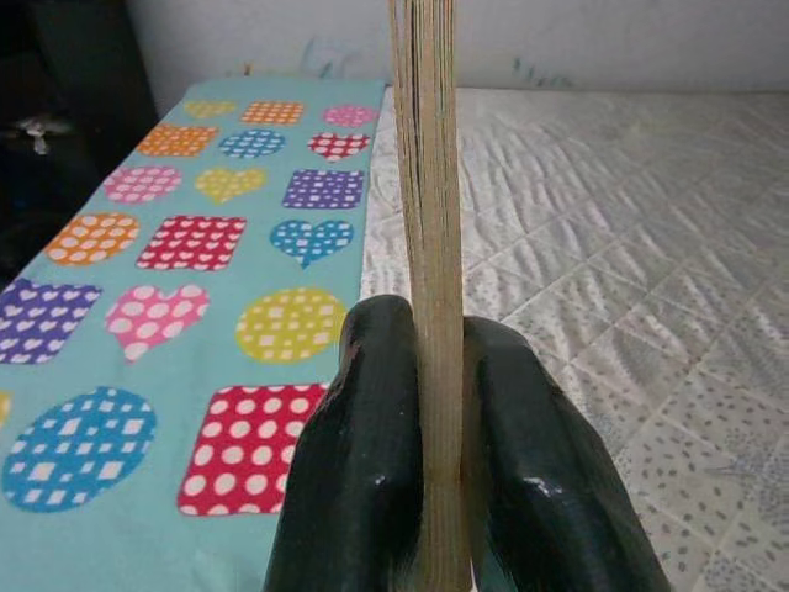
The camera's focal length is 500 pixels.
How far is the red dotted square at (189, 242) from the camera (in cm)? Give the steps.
True size ≈ 13.1 cm
Edge pixels: (150, 242), (236, 244)
Size in the image = √((236 - 150)² + (244 - 242)²) = 86 px
Depth = focal length × true size / size in the image = 500 × 13.1 / 86 = 76.2 cm
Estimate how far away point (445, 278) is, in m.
0.08
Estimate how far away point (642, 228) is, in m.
0.80
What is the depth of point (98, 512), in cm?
43.8
